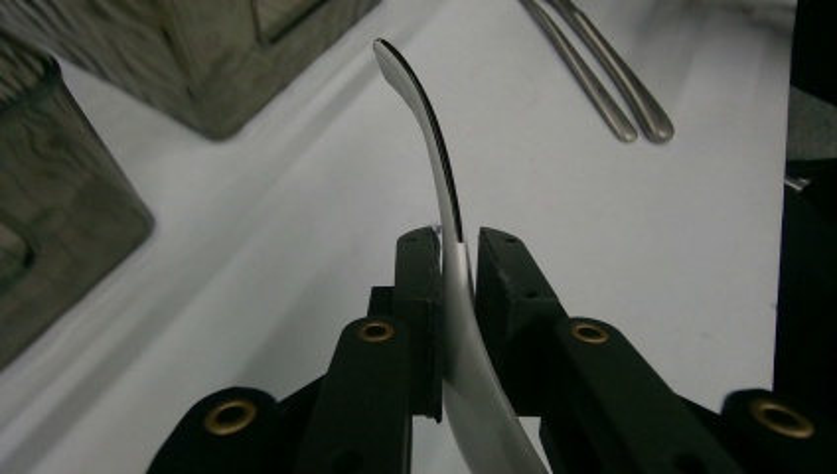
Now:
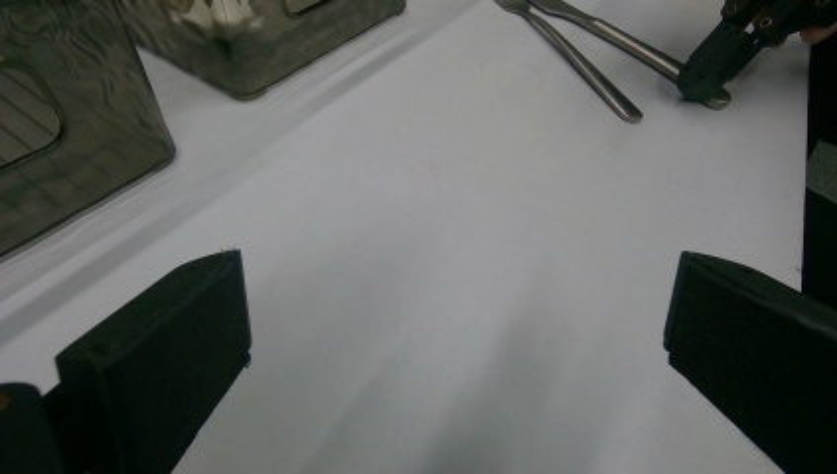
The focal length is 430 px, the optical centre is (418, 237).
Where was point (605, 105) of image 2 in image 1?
[602, 120]
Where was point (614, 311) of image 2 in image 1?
hidden
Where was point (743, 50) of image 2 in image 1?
moved
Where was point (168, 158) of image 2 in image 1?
[148, 232]
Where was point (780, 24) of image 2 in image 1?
moved
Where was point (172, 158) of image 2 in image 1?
[152, 230]
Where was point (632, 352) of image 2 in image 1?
hidden
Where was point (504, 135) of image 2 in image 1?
[503, 167]
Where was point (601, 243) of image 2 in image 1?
[602, 295]
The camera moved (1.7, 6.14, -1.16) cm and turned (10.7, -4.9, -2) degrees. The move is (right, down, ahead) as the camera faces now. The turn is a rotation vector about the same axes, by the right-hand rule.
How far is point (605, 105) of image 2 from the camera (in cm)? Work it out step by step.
Same point in image 1: (602, 120)
Lens distortion: small
Corrected for the turn = (602, 120) rotated by (-10.7, 4.9, 2) degrees = (643, 207)
Parallax in y = 207 - 105 = 102 px
Pixels from centre = 207 - 237 = -30 px
Depth = (focal length * move down - pixels from centre * move ahead) / parallax = (430 * 6.14 - (-30) * (-1.16)) / 102 = (2640.2 - 34.8) / 102 = 2605.4 / 102 = 25.5 cm
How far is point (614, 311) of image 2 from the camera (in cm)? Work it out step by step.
Same point in image 1: hidden, so can't triangulate
Depth by eye: about 16.8 cm
